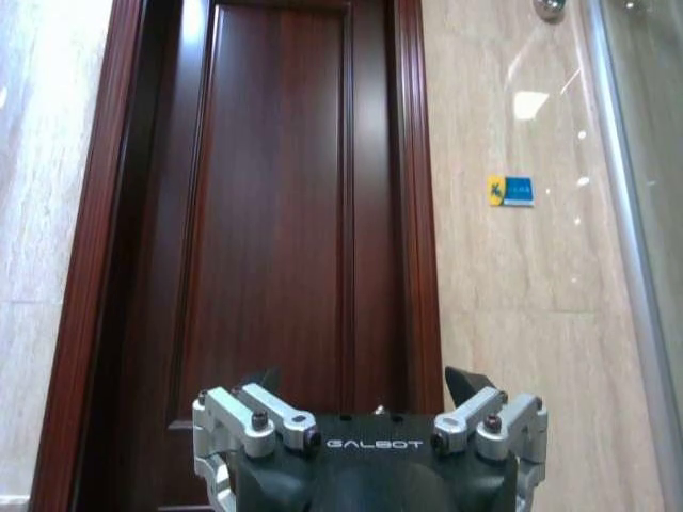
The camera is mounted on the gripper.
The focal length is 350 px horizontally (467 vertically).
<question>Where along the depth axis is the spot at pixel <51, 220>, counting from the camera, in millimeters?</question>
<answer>792 millimeters</answer>
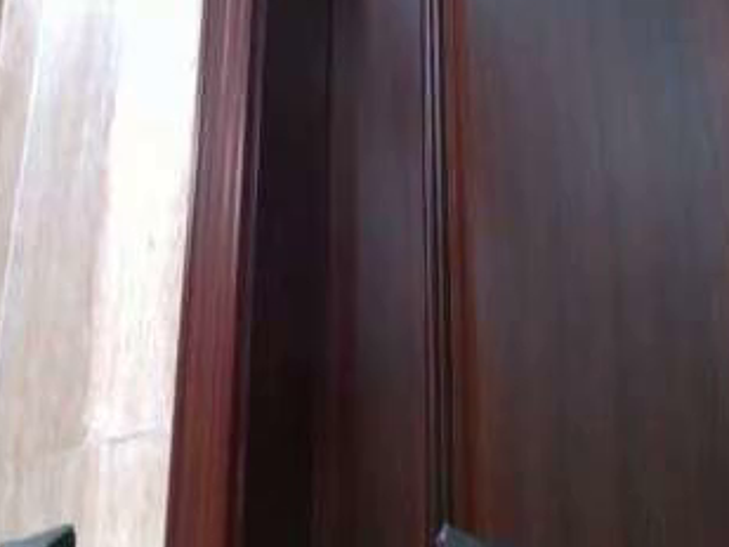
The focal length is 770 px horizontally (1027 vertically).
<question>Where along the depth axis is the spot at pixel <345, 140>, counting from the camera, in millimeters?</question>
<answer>798 millimeters</answer>
